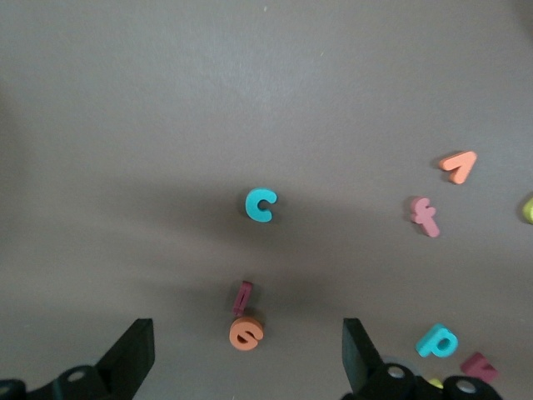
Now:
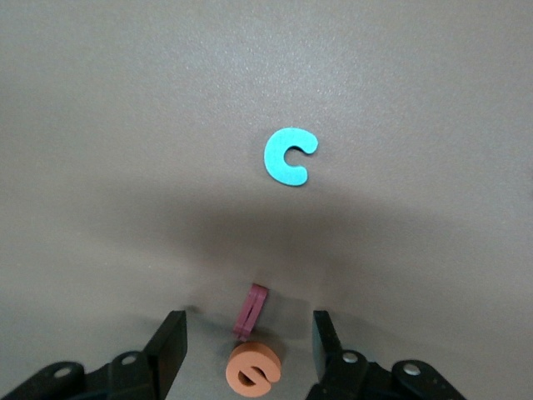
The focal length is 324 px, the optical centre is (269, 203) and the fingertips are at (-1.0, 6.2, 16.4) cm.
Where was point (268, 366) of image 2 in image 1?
[255, 330]
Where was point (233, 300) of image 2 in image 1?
[226, 280]
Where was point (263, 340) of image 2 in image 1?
[251, 314]
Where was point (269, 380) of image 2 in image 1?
[256, 338]
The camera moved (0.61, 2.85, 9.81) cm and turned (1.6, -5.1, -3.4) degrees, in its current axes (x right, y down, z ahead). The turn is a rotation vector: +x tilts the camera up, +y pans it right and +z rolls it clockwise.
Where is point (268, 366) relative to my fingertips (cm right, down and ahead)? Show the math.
Match in image 1: (255, 330)
Lens distortion: small
With the camera's turn undone = (255, 330) rotated by (-1.6, 5.1, 3.4) degrees = (276, 340)
Parallax in y = 340 − 366 = -26 px
Pixels from centre = 340 − 203 = 137 px
Depth = (focal length × move down − pixels from centre × move ahead) ÷ parallax = (324 × 2.85 − 137 × 9.81) ÷ (-26) = (923.4 − 1343.97) ÷ (-26) = -420.57 ÷ (-26) = 16.2 cm
Right of the camera = (x − centre x) × depth ÷ focal length = (268 − 269) × 16.2 ÷ 324 = 0.0 cm
Down from the camera = (y − centre y) × depth ÷ focal length = (366 − 203) × 16.2 ÷ 324 = 8.2 cm
From the fingertips = (right, down, depth) − fingertips = (0.0, 8.2, 16.2) − (-1.0, 6.2, 16.4) = (1.0, 2.0, -0.2) cm
Between the fingers? no
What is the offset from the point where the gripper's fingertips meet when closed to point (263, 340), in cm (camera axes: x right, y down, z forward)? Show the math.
Match in image 1: (251, 314)
Lens distortion: small
With the camera's turn undone = (251, 314) rotated by (-1.6, 5.1, 3.4) degrees = (273, 324)
Parallax in y = 324 − 340 = -16 px
Pixels from centre = 324 − 203 = 121 px
Depth = (focal length × move down − pixels from centre × move ahead) ÷ parallax = (324 × 2.85 − 121 × 9.81) ÷ (-16) = (923.4 − 1187.01) ÷ (-16) = -263.61 ÷ (-16) = 16.5 cm
Right of the camera = (x − centre x) × depth ÷ focal length = (263 − 269) × 16.5 ÷ 324 = -0.3 cm
Down from the camera = (y − centre y) × depth ÷ focal length = (340 − 203) × 16.5 ÷ 324 = 7.0 cm
From the fingertips = (right, down, depth) − fingertips = (-0.3, 7.0, 16.5) − (-1.0, 6.2, 16.4) = (0.7, 0.8, 0.1) cm
Between the fingers? yes
